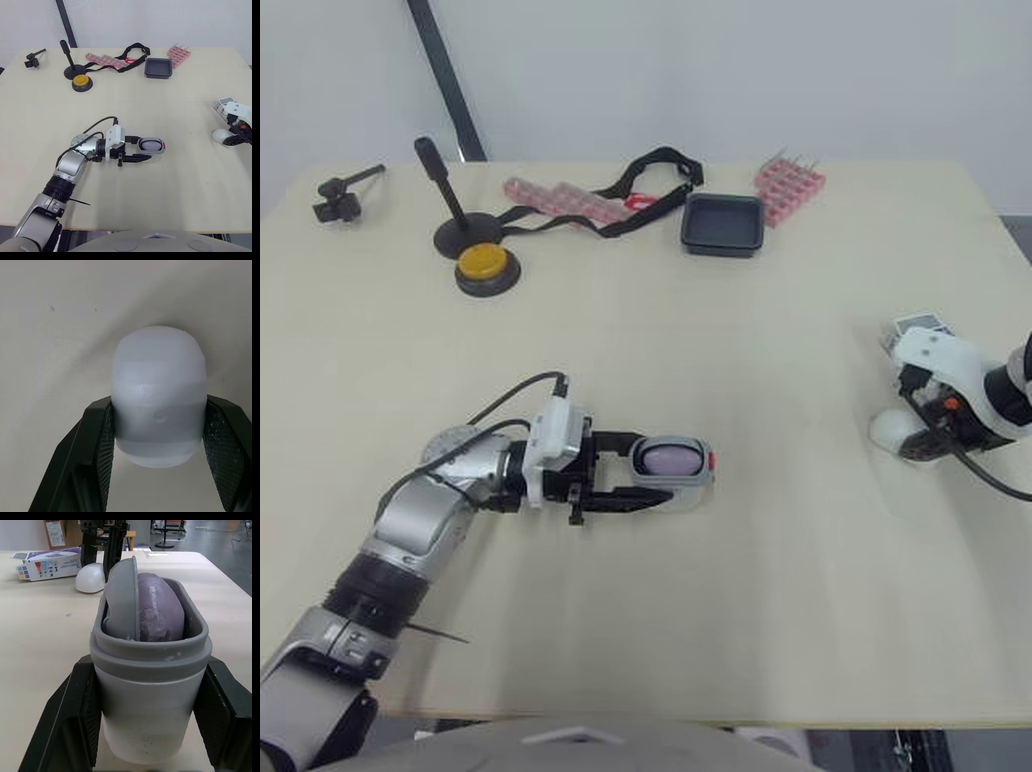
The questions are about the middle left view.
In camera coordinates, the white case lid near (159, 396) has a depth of 7.7 centimetres.
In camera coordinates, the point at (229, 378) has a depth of 9.2 centimetres.
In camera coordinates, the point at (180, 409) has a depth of 7.8 centimetres.
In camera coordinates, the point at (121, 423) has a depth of 8.4 centimetres.
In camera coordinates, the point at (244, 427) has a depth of 6.4 centimetres.
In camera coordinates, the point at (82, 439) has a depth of 6.6 centimetres.
